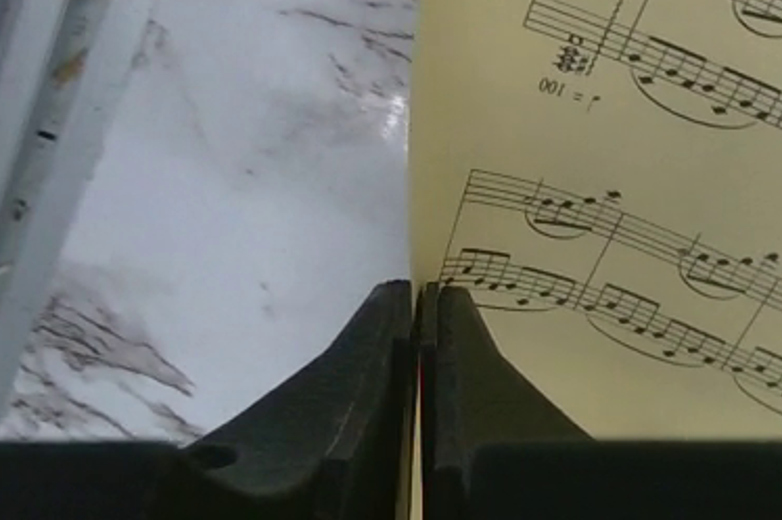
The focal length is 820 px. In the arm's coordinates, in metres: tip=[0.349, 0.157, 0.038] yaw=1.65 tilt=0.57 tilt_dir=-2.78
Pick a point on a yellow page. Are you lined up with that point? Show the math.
Yellow page: pixel (768, 115)
Where the gripper would land: (440, 270)
Error right in the picture: about 0.060 m
Error up in the picture: about 0.032 m
Picture right, in the arm's axes = (cos(yaw), sin(yaw)) = (cos(1.65), sin(1.65)) = (-0.079, 0.997)
Picture up, in the arm's axes = (-sin(yaw), cos(yaw)) = (-0.997, -0.079)
Move = error right * picture right + error up * picture up = 0.060 * (-0.079, 0.997) + 0.032 * (-0.997, -0.079) = (-0.037, 0.057) m
Target = tip + move = (0.349, 0.157) + (-0.037, 0.057) = (0.312, 0.214) m
Distance to move = sqrt((-0.037)^2 + 0.057^2) = 0.068 m
Lined up (within 0.02 m)? 0.068 >= 0.02, so no
